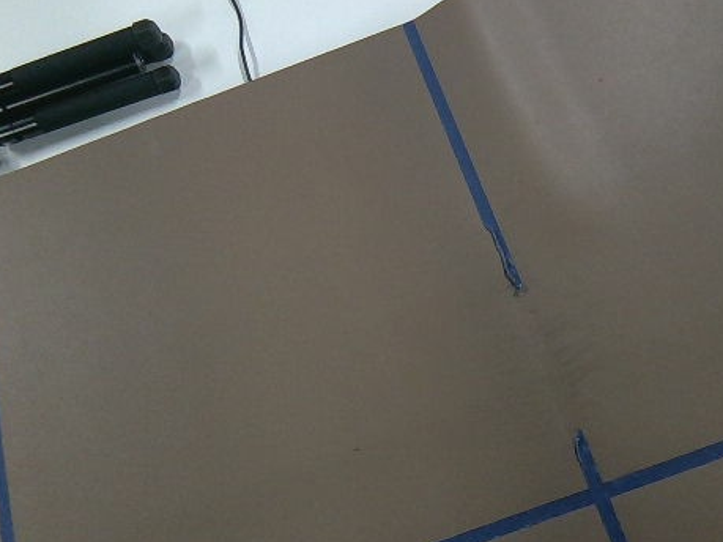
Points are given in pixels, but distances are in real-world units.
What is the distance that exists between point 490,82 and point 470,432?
0.276m

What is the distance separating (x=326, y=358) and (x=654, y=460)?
0.235 m

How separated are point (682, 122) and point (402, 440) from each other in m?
0.312

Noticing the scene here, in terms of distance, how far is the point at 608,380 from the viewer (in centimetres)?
48.3

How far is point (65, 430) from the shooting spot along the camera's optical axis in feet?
1.834

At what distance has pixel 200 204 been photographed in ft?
1.971

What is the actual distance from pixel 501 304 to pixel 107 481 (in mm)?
311

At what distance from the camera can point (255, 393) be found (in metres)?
0.536

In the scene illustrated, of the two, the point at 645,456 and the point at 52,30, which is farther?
the point at 52,30

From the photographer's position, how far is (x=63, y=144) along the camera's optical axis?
77.4cm

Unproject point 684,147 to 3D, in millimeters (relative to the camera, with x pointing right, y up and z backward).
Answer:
(237, 91, -527)

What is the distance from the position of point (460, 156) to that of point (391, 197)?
6.2 cm

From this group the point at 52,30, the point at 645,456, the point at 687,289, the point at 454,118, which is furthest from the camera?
the point at 52,30

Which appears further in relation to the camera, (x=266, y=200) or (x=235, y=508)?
(x=266, y=200)

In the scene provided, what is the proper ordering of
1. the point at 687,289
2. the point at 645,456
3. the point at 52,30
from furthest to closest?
the point at 52,30 → the point at 687,289 → the point at 645,456

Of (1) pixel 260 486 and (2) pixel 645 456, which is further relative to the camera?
(1) pixel 260 486

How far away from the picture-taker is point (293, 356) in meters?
0.539

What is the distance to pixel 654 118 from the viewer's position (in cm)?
54.0

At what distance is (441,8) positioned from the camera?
0.614 meters

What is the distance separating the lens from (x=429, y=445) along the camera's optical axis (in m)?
0.496

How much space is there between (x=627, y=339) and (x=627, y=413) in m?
0.051

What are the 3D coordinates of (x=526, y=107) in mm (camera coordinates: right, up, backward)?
(128, 127, -567)

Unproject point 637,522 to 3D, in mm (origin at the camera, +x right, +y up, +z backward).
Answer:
(175, -160, -450)
